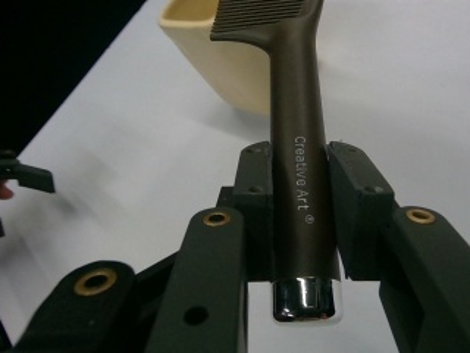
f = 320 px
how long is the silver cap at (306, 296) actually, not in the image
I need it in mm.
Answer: 16 mm, roughly.
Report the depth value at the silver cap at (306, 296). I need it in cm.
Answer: About 8 cm.
